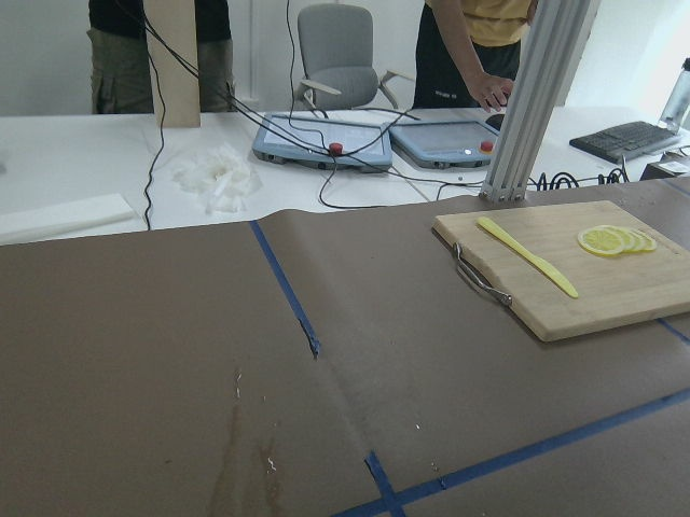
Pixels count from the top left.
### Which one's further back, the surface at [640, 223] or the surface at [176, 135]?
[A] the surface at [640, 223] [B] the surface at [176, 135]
B

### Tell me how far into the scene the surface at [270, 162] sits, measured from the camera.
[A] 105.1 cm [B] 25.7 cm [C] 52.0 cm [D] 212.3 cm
A

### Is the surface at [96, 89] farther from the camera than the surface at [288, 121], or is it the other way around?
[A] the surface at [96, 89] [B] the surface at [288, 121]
A

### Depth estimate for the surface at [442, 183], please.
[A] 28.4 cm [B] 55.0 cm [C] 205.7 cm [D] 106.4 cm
D

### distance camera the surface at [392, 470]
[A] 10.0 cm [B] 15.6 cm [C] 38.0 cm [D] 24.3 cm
C

